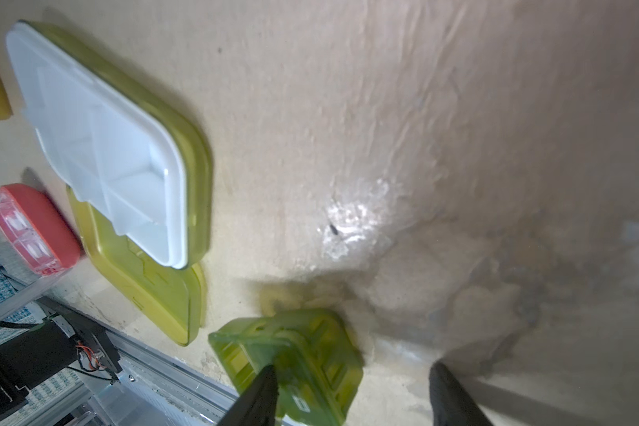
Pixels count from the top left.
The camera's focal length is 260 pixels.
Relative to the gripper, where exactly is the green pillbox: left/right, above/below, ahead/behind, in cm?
left 1.8 cm, up 0.8 cm, forward 0.1 cm
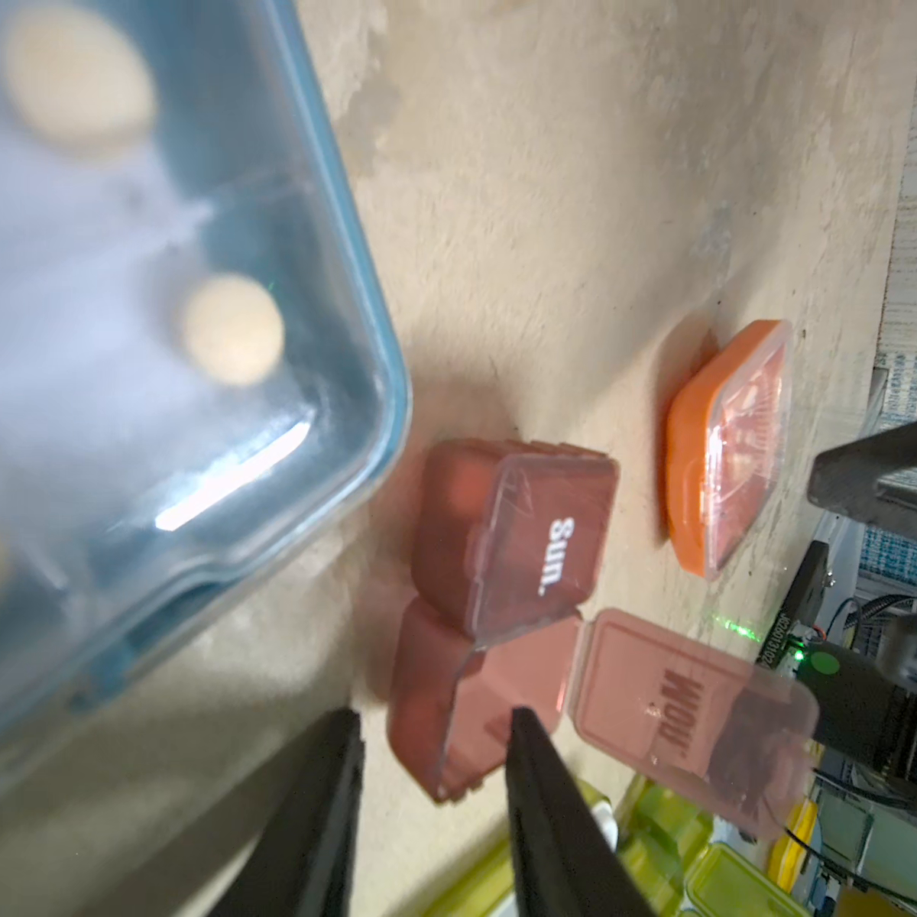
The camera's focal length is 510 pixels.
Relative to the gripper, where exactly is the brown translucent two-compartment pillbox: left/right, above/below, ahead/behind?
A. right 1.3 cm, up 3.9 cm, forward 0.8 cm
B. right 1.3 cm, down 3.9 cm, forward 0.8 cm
A
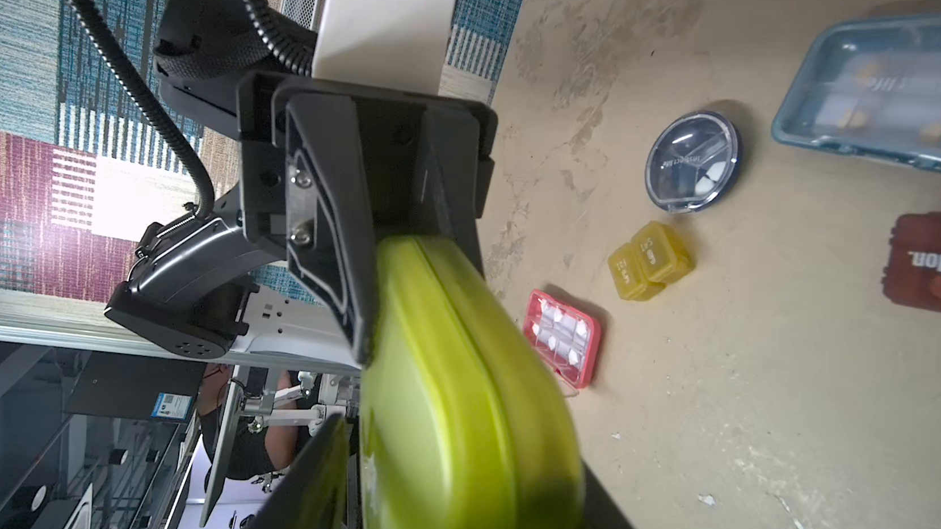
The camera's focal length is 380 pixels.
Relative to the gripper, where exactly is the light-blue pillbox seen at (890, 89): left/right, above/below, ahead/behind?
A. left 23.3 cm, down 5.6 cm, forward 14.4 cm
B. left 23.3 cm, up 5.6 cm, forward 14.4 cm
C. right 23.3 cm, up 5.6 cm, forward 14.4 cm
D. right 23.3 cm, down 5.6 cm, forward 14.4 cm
C
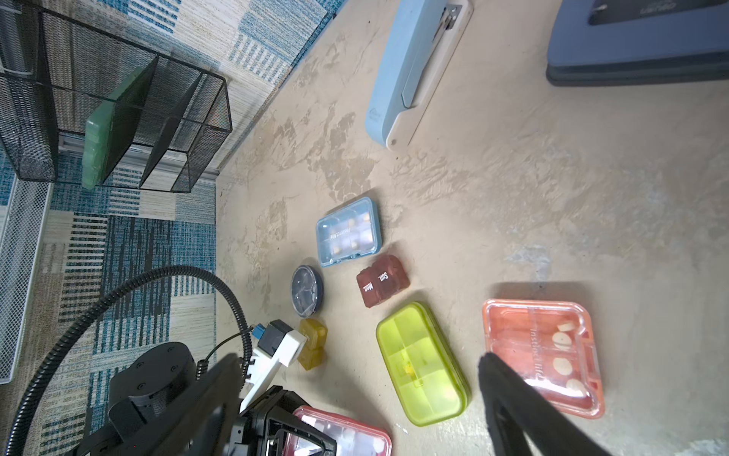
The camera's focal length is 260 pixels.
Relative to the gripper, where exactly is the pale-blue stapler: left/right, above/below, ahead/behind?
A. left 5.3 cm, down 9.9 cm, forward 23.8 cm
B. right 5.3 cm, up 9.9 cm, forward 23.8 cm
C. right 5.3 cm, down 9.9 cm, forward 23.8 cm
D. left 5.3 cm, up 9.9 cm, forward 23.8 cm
B
